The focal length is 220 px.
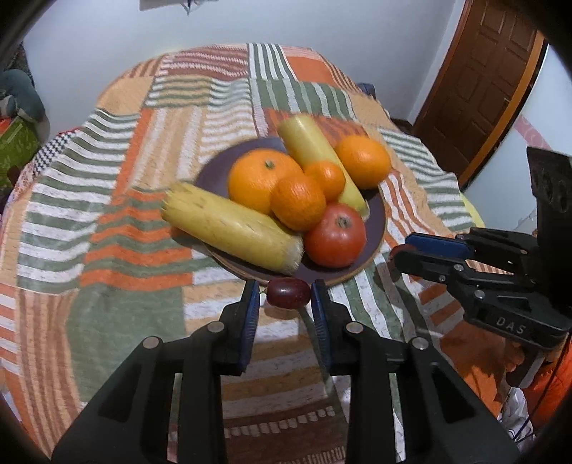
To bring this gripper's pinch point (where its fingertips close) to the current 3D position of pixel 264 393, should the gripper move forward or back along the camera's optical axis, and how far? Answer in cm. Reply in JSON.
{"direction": "back", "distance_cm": 1.9}

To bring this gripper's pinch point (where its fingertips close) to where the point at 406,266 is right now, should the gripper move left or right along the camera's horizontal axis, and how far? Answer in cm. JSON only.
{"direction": "right", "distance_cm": 8.5}

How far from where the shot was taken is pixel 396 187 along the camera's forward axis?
0.257m

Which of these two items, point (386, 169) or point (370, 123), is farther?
point (370, 123)

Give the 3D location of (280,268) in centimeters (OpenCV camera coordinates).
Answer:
(-0.5, 2.6, 14.8)

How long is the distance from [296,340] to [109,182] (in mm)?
271

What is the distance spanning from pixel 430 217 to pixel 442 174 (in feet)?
0.523

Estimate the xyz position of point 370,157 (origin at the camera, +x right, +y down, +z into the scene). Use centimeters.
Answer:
(8.1, -7.0, 19.4)

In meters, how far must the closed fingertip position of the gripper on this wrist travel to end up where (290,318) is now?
0.034

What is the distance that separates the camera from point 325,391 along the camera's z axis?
4.52 inches

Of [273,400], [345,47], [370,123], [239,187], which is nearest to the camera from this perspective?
[273,400]

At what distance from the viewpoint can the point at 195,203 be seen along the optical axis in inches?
5.54

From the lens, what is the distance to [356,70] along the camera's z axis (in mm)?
1240

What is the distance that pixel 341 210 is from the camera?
0.514ft

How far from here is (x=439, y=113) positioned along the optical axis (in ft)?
4.793

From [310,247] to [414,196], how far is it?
0.662 feet

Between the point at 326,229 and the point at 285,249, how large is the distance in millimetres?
32

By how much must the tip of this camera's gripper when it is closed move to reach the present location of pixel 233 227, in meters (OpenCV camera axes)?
(-0.034, -0.037, 0.011)

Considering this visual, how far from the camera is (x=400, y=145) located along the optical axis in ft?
1.141

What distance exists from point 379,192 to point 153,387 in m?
0.246

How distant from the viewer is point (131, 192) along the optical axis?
0.193 meters

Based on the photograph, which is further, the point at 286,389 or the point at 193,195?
the point at 193,195

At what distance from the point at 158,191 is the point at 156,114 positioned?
182 mm

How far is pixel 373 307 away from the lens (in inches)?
6.43

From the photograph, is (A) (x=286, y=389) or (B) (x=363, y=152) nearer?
(A) (x=286, y=389)

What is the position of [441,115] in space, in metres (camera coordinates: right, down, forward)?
(1.427, -1.058, 1.448)

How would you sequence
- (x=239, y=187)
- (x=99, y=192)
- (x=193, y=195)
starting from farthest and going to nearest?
(x=99, y=192), (x=239, y=187), (x=193, y=195)
